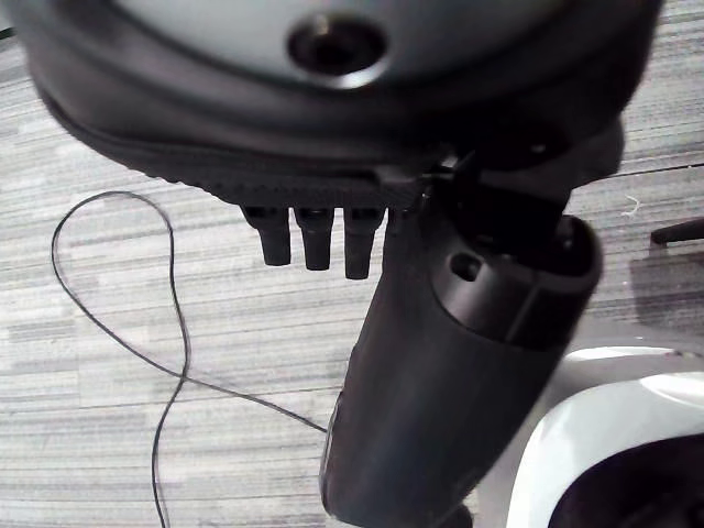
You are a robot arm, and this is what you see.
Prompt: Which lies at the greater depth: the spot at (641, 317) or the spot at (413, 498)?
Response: spot at (641, 317)

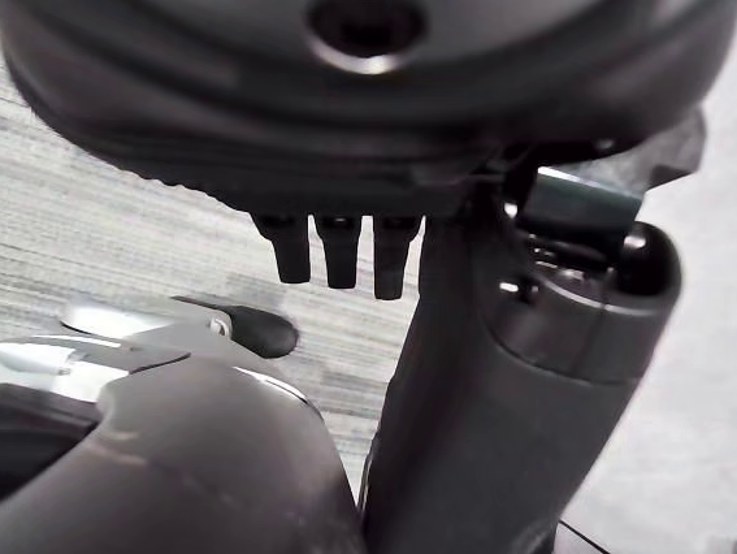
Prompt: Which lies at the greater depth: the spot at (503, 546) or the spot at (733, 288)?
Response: spot at (733, 288)

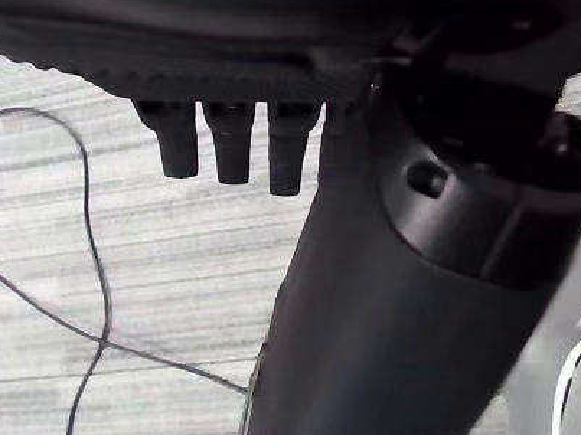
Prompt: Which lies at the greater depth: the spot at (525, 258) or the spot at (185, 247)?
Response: spot at (185, 247)

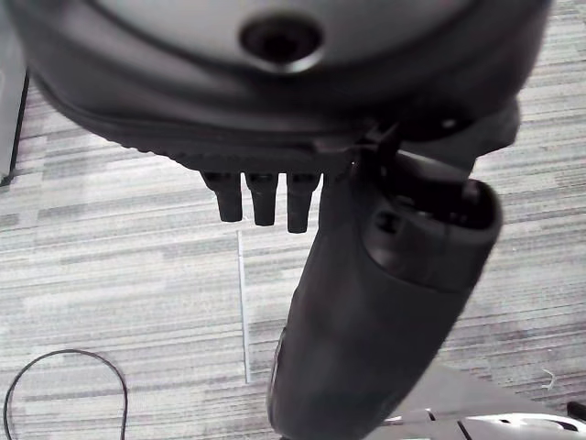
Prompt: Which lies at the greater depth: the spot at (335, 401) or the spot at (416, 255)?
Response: spot at (335, 401)

